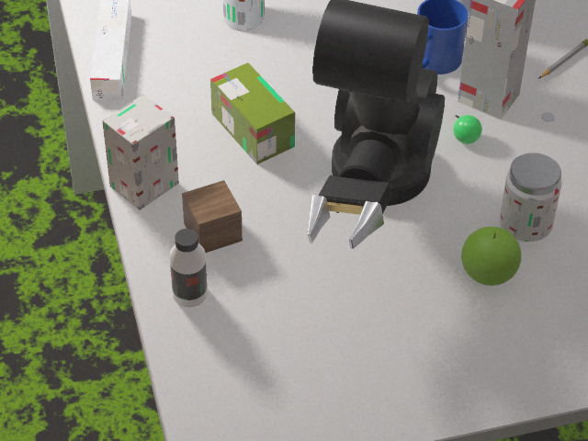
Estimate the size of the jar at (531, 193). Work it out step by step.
True span: about 12.5 cm
Edge pixels: (523, 241), (538, 154)
Span in the image = sqrt((538 - 523)^2 + (241 - 154)^2) = 88 px
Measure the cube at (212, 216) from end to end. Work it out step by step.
True span: about 8.8 cm
Edge pixels: (202, 186), (222, 246)
Span in the image = sqrt((222 - 202)^2 + (246 - 186)^2) = 63 px
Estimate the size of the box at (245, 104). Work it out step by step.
True span: about 14.9 cm
Edge pixels: (219, 75), (286, 150)
Span in the image = sqrt((286 - 219)^2 + (150 - 75)^2) = 101 px
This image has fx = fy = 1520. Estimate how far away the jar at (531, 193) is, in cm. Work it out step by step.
Depth = focal length * true span / span in the image = 1520 * 12.5 / 88 = 215.9 cm
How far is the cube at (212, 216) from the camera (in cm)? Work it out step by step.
Depth = focal length * true span / span in the image = 1520 * 8.8 / 63 = 212.3 cm
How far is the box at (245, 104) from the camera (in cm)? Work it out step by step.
Depth = focal length * true span / span in the image = 1520 * 14.9 / 101 = 224.2 cm
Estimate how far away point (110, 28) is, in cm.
234.2
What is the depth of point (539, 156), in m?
2.076
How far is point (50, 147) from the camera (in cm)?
319.6
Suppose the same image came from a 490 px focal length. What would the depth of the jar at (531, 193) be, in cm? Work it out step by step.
Depth = focal length * true span / span in the image = 490 * 12.5 / 88 = 69.6 cm
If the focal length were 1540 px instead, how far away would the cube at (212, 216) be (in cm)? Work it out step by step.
Depth = focal length * true span / span in the image = 1540 * 8.8 / 63 = 215.1 cm
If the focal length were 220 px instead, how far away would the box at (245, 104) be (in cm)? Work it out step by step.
Depth = focal length * true span / span in the image = 220 * 14.9 / 101 = 32.5 cm
